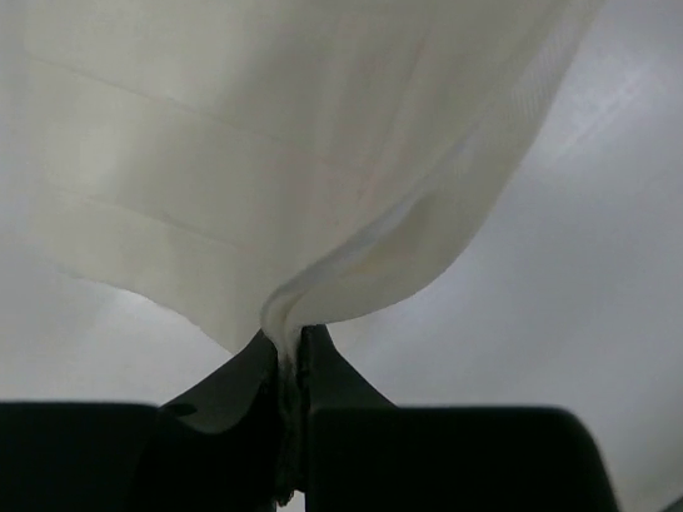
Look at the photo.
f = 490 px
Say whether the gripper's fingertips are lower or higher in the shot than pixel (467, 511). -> higher
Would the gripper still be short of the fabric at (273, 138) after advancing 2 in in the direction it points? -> yes
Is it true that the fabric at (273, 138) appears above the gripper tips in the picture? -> yes
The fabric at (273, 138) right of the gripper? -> no
